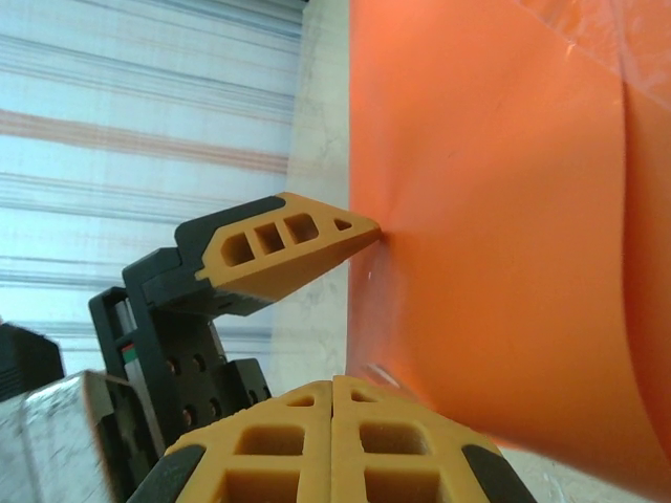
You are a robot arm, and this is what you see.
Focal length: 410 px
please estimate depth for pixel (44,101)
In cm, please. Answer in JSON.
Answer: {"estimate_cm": 58.7}
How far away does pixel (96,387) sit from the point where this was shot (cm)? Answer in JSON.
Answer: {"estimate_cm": 8.1}
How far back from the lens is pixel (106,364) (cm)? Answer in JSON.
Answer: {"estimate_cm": 13.4}
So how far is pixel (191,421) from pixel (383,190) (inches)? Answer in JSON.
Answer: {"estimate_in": 4.1}
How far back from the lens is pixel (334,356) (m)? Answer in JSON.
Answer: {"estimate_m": 0.391}
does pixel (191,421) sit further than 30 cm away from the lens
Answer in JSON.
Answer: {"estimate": false}
